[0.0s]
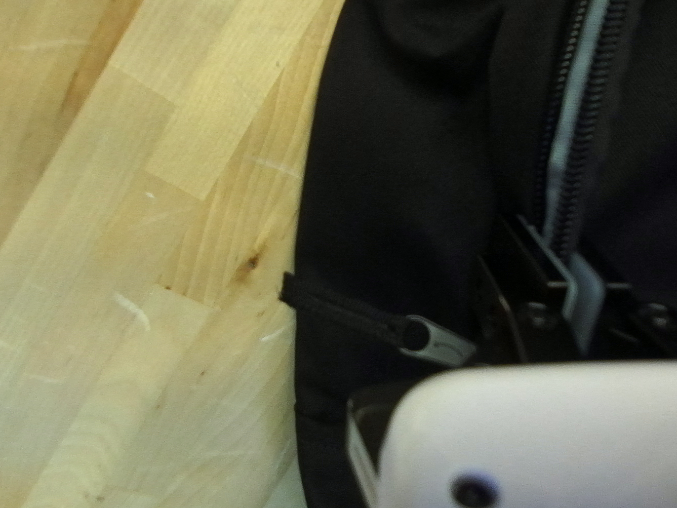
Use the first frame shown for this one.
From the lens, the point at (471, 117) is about 0.195 m away.
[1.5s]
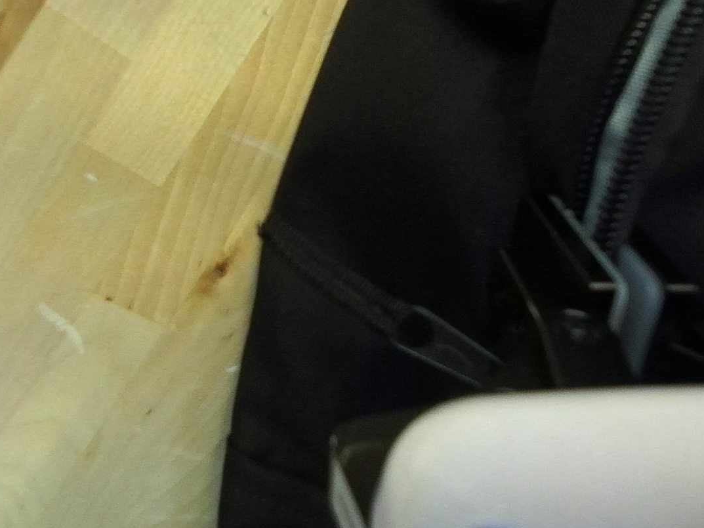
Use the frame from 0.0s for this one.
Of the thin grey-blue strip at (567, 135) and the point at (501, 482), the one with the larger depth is the thin grey-blue strip at (567, 135).
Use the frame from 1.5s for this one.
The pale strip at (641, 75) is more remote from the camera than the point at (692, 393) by 0.052 m.
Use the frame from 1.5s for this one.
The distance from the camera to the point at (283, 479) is 0.255 m.
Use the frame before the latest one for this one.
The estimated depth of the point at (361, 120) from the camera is 0.213 m.
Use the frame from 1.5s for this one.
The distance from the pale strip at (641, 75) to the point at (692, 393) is 0.076 m.
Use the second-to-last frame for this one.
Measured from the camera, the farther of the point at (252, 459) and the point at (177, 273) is the point at (252, 459).
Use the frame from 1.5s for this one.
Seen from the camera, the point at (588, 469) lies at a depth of 0.075 m.
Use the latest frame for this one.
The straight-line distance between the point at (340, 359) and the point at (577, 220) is 0.111 m.
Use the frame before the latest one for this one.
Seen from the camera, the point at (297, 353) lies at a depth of 0.253 m.
